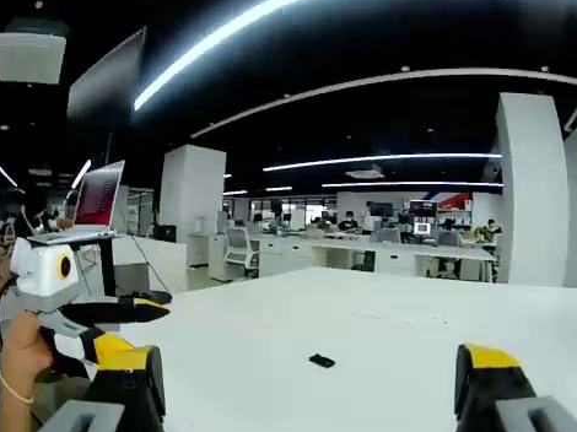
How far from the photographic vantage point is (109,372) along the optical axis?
0.068 m

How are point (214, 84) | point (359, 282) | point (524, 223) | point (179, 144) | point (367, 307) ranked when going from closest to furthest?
point (367, 307)
point (359, 282)
point (524, 223)
point (214, 84)
point (179, 144)

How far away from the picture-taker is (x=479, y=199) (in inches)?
166.39

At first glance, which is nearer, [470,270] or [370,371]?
[370,371]

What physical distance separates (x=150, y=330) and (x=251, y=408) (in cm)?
30.8

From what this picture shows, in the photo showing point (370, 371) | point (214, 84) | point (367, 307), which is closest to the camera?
point (370, 371)

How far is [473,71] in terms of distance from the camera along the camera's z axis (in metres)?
1.811

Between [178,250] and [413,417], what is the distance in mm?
2330

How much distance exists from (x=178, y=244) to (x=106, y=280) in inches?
56.14

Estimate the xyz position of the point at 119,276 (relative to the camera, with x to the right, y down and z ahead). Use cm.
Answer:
(-135.5, 44.2, 171.8)

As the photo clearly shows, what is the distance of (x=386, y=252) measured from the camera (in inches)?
101.17

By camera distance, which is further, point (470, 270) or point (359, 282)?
point (470, 270)

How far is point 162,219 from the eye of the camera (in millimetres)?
4880

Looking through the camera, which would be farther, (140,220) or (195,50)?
(140,220)

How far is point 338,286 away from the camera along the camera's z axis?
92.7 centimetres

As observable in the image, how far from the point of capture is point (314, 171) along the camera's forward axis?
534.8cm

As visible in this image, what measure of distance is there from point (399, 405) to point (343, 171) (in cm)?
510.2

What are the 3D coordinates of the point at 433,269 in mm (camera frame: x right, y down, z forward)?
(2298, 815, 3607)

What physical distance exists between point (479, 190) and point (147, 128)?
21.759 feet

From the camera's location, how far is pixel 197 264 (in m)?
4.451

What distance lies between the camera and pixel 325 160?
16.703 feet

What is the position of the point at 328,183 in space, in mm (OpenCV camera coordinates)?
(791, -659, 5168)

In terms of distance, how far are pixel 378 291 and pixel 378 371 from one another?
552 millimetres
